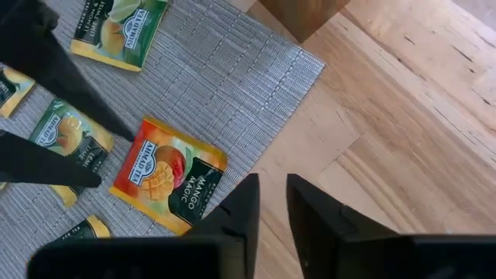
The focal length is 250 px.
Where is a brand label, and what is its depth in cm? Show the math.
Pixel: (145, 163)
Endpoints: (136, 184), (154, 143)
Apparent size = √((154 − 136)² + (184 − 143)²) = 45 px
True size ≈ 3.2 cm
Distance from the camera = focal length × true size / apparent size = 250 × 3.2 / 45 = 17.8 cm
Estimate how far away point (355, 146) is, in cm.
14.9
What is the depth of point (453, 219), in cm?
13.2
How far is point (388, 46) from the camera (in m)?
0.150
